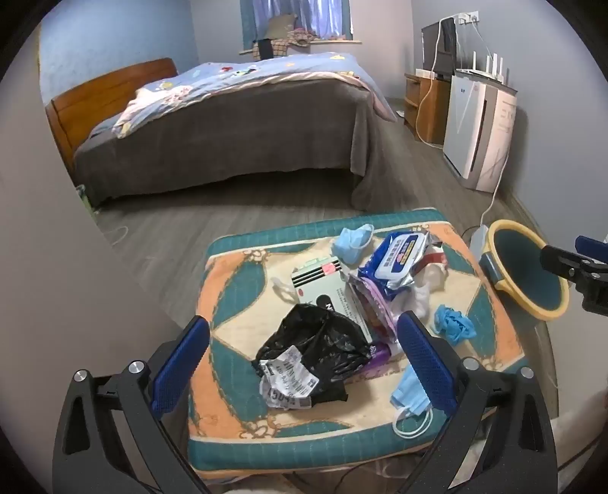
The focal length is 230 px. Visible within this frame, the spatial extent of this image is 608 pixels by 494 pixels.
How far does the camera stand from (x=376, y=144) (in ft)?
2.443

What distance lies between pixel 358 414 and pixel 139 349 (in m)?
0.304

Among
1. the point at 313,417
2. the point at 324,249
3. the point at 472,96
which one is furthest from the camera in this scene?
the point at 472,96

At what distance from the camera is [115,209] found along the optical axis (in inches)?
45.75

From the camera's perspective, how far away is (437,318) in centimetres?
29.2

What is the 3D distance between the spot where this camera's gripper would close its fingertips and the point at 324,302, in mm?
181

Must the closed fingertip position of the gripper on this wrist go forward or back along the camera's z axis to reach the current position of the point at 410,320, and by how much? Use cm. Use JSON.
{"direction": "back", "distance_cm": 3.4}

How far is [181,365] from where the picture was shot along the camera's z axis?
0.076m

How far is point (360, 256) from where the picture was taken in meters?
0.414

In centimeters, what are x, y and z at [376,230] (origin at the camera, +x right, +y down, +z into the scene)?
(14.2, -4.1, 44.5)

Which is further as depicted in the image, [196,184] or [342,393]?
[196,184]

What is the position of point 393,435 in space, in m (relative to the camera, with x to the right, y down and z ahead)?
(0.108, 0.222, 0.201)

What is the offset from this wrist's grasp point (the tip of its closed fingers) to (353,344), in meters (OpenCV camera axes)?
(0.055, 0.070, 0.113)

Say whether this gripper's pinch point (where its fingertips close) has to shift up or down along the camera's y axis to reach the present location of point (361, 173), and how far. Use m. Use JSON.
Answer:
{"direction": "up", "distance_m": 0.309}

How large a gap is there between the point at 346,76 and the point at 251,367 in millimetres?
868

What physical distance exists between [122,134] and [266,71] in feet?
2.723

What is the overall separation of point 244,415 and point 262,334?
12.6 cm

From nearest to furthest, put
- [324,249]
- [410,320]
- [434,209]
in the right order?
[410,320]
[324,249]
[434,209]

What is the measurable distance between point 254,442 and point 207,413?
75 millimetres

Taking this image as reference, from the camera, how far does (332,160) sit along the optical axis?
810mm

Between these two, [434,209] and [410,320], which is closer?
[410,320]

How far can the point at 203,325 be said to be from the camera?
0.331 ft

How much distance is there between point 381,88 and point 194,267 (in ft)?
10.461

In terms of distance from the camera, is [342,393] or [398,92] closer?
[342,393]

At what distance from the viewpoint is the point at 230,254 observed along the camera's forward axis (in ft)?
1.420

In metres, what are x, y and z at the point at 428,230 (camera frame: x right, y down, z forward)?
(0.256, -0.043, 0.436)

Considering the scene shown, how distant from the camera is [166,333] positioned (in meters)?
0.320
